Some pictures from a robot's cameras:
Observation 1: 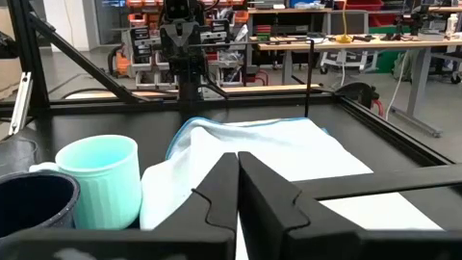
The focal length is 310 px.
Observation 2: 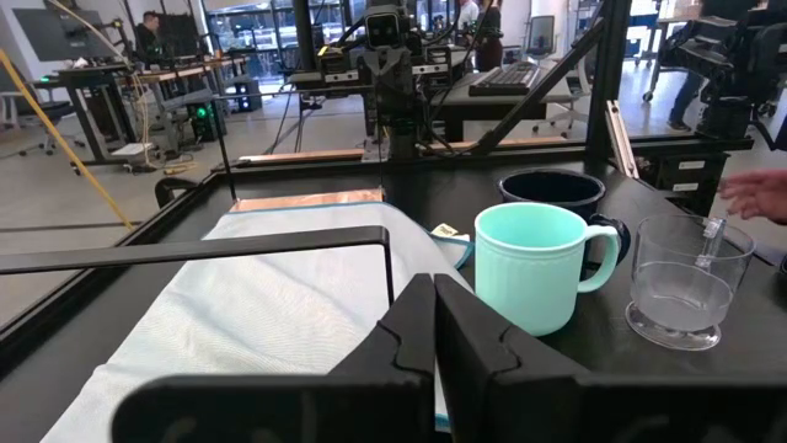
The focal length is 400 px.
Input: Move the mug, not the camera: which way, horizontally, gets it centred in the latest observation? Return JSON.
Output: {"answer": "left"}
